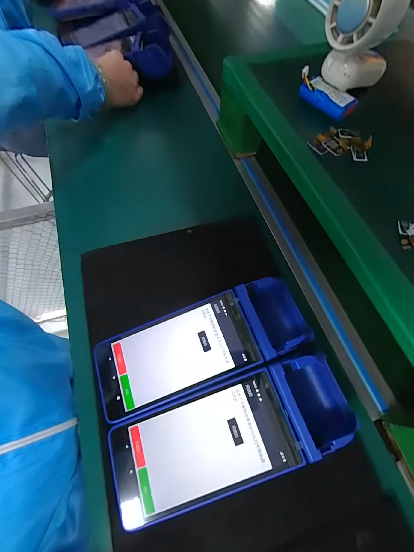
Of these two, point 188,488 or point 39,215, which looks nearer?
point 188,488

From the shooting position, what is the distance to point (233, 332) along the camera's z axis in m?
0.240

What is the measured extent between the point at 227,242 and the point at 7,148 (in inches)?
34.27

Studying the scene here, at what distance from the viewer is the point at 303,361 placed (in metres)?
0.219

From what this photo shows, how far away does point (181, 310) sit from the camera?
9.94 inches

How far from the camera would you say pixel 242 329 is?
23.9 cm

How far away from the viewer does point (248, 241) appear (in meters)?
0.361

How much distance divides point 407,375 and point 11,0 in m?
1.049

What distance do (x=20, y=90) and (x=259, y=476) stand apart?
43.1 cm

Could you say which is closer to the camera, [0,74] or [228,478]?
[228,478]

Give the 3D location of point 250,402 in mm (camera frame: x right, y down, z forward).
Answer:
(40, 115, 216)

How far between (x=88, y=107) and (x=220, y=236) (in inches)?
11.84

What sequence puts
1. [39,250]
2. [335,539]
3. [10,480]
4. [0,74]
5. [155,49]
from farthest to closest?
1. [39,250]
2. [155,49]
3. [0,74]
4. [335,539]
5. [10,480]

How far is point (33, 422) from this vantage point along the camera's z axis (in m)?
0.208

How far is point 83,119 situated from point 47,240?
27.1 centimetres

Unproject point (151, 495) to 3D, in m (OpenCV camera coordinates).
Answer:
(-0.048, 0.186, 0.201)

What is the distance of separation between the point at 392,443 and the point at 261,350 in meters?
0.176

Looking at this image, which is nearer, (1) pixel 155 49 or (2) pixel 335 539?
(2) pixel 335 539

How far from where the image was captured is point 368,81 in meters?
0.289

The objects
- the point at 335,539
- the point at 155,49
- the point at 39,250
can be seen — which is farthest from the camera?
the point at 39,250

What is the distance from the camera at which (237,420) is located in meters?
0.212

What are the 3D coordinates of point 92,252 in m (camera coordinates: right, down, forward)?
(-0.153, -0.031, 0.315)

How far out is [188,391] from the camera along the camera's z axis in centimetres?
22.6
